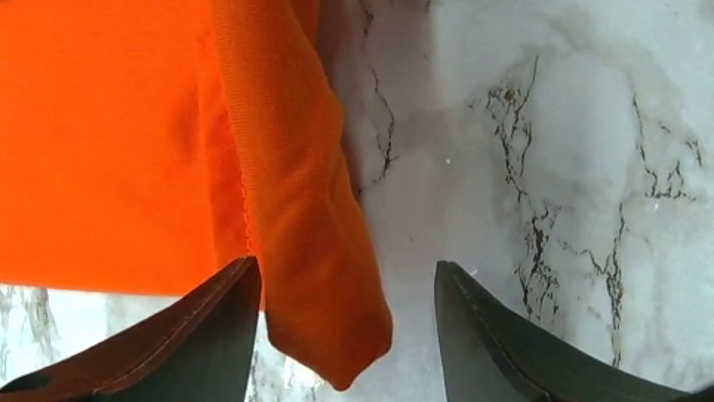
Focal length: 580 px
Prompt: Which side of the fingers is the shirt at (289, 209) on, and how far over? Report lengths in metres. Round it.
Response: 0.01 metres left

